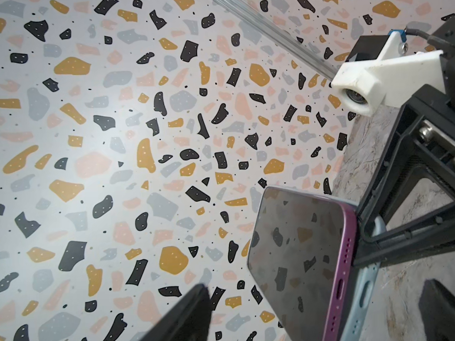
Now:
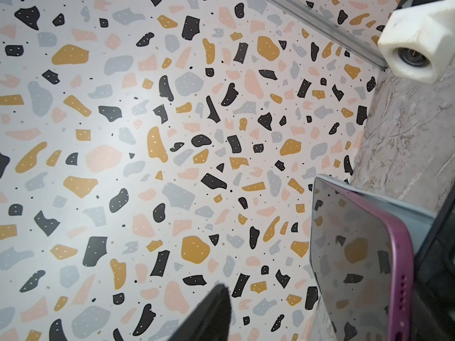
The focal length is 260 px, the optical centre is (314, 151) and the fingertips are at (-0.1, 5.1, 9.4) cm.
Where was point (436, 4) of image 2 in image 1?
[369, 61]
